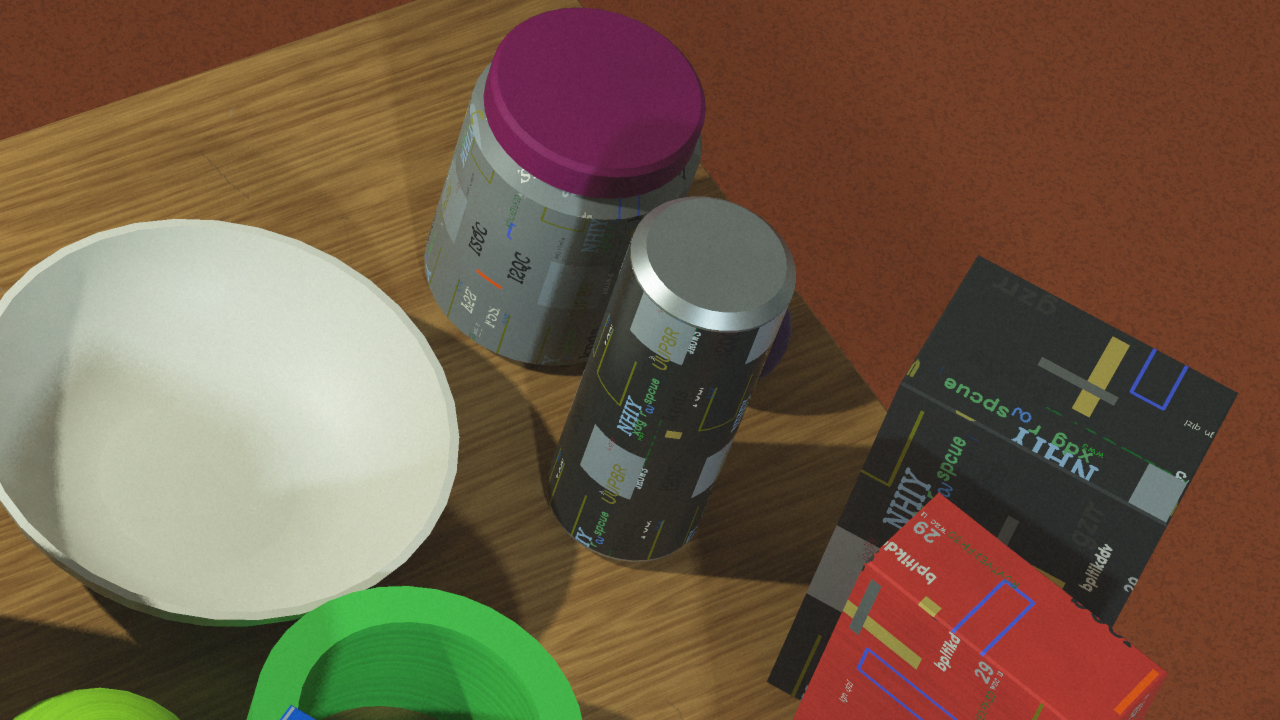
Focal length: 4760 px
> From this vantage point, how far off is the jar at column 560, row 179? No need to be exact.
5 feet
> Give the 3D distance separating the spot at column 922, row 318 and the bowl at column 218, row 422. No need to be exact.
4 feet
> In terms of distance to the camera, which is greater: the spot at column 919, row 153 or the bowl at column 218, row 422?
the spot at column 919, row 153
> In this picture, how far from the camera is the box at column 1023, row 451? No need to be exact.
5 feet
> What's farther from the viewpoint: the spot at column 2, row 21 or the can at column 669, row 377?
the spot at column 2, row 21
